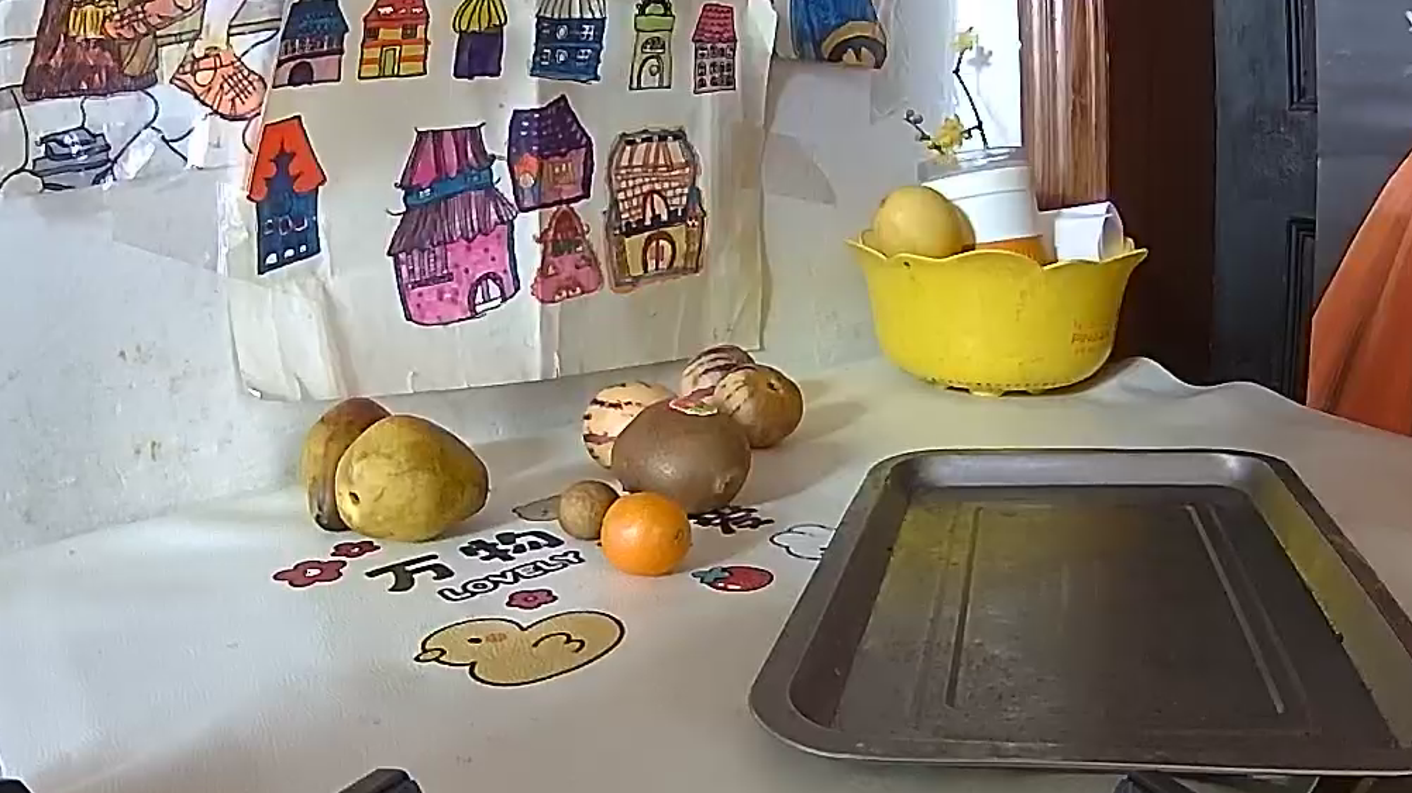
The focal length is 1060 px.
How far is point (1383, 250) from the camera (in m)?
0.79
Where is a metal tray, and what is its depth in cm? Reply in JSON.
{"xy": [1109, 613], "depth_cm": 36.1}
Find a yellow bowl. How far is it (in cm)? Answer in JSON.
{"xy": [989, 310], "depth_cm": 64.4}
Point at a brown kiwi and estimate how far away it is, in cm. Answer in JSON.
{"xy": [682, 458], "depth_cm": 45.8}
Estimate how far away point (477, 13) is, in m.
0.52
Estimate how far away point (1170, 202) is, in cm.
83.3
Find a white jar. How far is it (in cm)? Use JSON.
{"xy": [989, 190], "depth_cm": 65.7}
